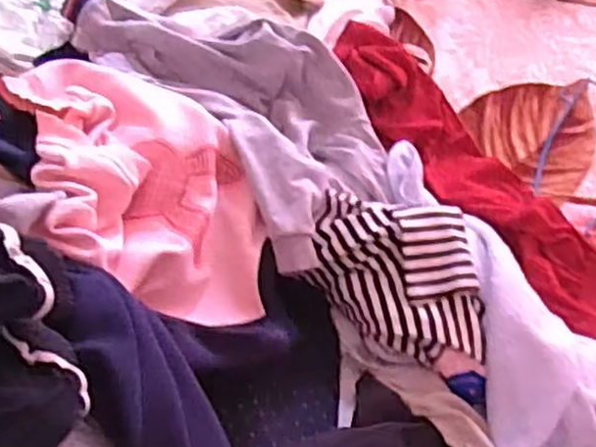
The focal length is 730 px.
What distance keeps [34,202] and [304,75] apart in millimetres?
490

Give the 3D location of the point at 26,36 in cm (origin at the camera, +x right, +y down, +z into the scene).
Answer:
(-44.8, -31.1, 122.4)

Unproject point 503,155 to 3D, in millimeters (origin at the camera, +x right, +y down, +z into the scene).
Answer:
(341, -113, 1181)

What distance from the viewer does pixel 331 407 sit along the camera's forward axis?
837 millimetres

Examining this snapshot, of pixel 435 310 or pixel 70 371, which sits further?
pixel 435 310

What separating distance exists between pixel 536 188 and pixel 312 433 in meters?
0.578

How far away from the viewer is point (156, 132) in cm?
88.0

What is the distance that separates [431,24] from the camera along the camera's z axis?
1356 mm

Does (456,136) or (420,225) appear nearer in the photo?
(420,225)

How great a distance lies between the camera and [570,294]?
101.0 centimetres

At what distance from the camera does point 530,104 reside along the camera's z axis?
1.244 metres

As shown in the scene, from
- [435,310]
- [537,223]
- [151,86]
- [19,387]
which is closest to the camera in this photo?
[19,387]

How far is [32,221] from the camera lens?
73.0 centimetres

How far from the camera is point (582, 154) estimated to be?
117.8 centimetres

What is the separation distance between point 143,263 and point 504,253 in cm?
44.7

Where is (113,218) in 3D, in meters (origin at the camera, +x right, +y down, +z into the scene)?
(-0.203, -0.007, 0.819)

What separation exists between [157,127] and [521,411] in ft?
1.773

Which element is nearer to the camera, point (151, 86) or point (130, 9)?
point (151, 86)

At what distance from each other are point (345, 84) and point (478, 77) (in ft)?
1.052

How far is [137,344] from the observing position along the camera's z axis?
65.8 centimetres

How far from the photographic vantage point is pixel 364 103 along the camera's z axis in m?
1.080

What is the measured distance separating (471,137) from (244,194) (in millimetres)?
437

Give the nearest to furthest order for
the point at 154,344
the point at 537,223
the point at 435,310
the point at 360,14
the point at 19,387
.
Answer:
the point at 19,387
the point at 154,344
the point at 435,310
the point at 537,223
the point at 360,14
